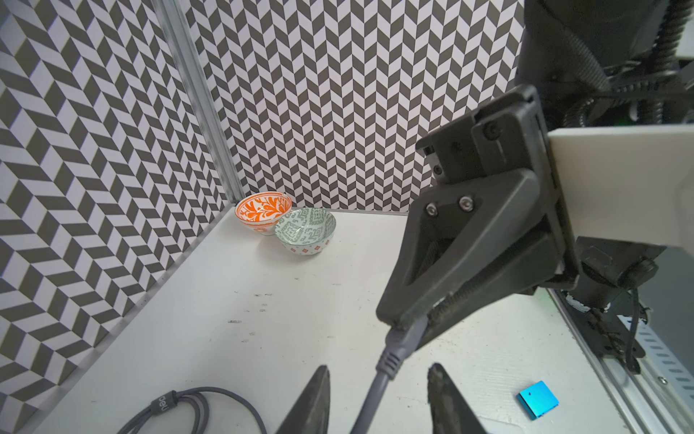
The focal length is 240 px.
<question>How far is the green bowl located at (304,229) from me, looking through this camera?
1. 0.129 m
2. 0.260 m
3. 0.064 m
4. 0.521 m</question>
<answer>4</answer>
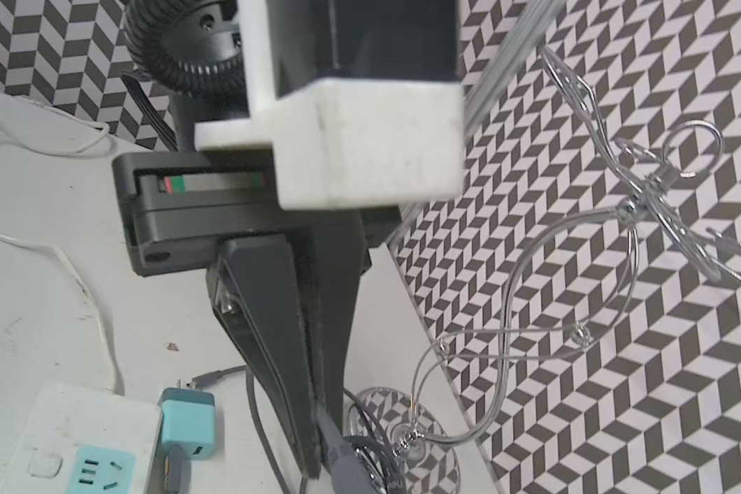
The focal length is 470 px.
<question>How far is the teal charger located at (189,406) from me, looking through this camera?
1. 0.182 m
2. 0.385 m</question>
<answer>2</answer>
